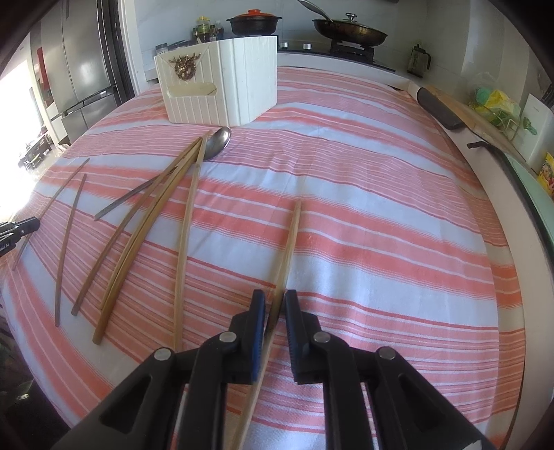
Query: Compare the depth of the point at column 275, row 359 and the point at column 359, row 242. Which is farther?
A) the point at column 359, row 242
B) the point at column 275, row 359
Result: A
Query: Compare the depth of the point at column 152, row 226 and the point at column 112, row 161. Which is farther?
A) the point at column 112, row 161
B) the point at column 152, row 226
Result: A
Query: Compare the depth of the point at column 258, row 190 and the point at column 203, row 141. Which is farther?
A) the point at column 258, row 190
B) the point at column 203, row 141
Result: B
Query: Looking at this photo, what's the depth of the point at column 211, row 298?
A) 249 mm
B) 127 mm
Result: B
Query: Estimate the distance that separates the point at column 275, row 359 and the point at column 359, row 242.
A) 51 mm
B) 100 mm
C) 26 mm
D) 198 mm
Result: B
